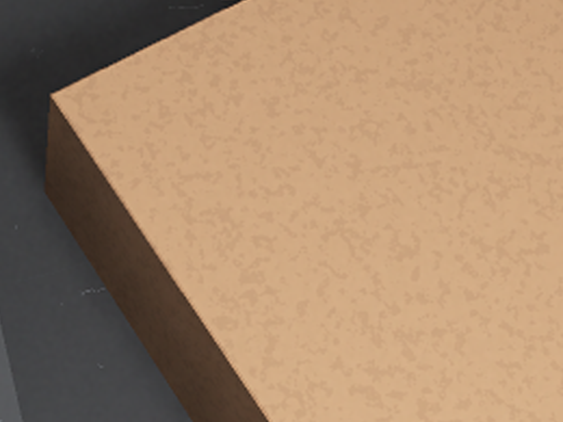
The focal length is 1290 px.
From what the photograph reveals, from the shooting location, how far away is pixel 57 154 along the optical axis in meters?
0.503

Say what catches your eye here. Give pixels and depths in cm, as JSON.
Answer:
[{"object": "box", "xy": [462, 304], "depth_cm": 46.8}]

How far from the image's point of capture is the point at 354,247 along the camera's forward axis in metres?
0.470

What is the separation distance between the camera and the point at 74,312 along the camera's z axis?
0.528m

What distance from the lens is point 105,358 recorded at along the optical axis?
522 millimetres

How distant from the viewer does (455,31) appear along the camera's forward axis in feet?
1.701

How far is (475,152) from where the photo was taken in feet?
1.628
